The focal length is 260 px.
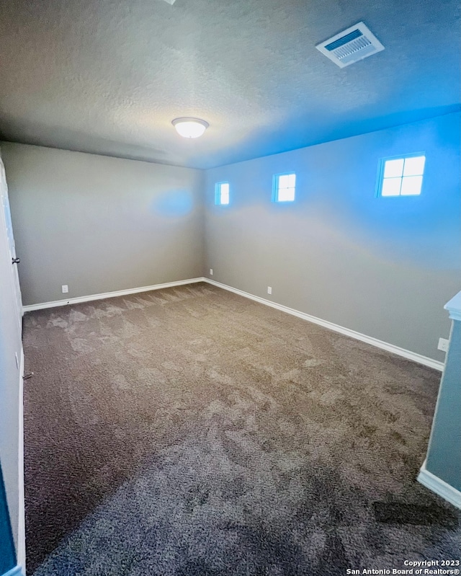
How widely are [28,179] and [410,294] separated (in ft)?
17.4

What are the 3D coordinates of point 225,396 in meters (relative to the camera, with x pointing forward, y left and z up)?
(2.22, 0.05, -0.93)

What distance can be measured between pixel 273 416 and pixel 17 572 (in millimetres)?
1543

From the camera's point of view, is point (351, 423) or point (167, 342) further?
point (167, 342)

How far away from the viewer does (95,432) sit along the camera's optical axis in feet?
6.04

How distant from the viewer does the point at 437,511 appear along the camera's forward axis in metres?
1.37

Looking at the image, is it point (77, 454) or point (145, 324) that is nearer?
point (77, 454)

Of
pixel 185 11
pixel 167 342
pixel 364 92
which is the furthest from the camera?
pixel 167 342

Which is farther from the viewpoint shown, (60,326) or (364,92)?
(60,326)

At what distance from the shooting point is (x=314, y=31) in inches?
54.8

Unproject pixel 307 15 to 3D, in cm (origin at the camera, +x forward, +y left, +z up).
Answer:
(128, -38, 134)

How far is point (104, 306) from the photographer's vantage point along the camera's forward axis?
434 centimetres

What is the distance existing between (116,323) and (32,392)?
1.52 m

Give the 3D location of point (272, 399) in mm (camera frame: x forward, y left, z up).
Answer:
(2195, -356, -945)

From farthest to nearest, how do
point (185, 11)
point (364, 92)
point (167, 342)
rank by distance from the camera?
point (167, 342) > point (364, 92) > point (185, 11)

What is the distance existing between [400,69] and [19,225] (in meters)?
4.78

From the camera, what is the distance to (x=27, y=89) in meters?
2.06

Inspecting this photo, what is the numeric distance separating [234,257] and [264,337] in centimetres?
222

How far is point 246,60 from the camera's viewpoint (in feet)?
5.45

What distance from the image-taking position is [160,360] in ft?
9.04

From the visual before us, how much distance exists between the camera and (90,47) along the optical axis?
5.08 feet

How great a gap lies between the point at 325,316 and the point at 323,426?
202 centimetres

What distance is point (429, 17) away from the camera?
1285 mm
